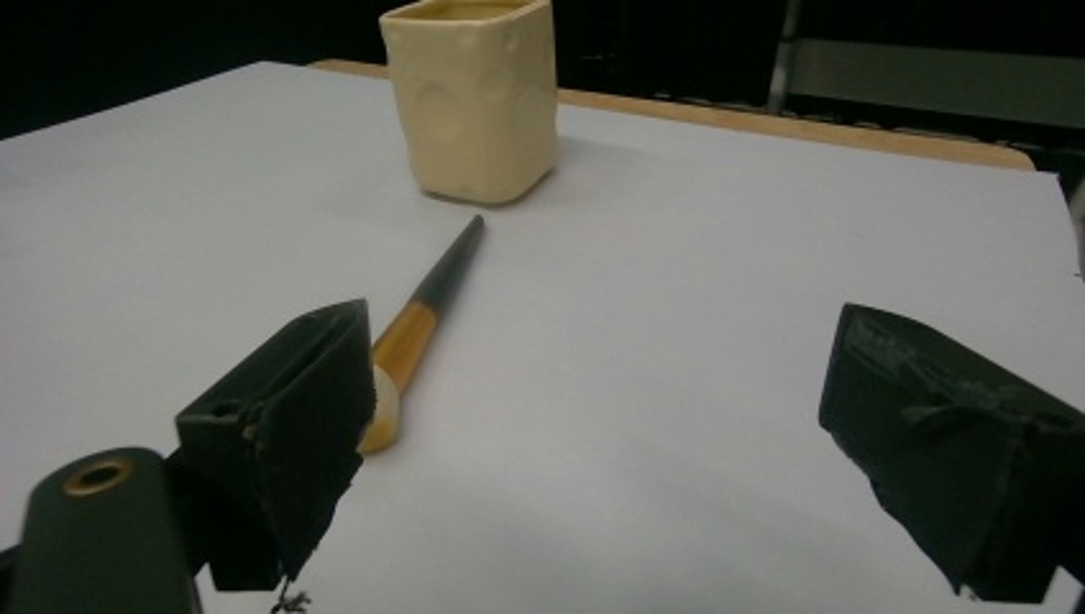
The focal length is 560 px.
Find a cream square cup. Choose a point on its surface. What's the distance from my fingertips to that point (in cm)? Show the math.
Where the fingertips would meet: pixel (585, 349), depth ≈ 11.2 cm
Cream square cup: pixel (469, 47), depth ≈ 29.0 cm
Forward = object depth − fingertip depth = 29.0 − 11.2 = 17.8 cm
Right of the fingertips ≈ -4.6 cm
Down from the fingertips ≈ -14.5 cm
Straight-line distance = √(forward² + right² + down²) = √(17.8² + (-4.6)² + (-14.5)²) = 23.4 cm
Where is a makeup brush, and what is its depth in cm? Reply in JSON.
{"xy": [400, 344], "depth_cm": 23.3}
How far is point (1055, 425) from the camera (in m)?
0.059
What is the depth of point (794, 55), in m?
1.545
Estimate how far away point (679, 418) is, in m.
0.214
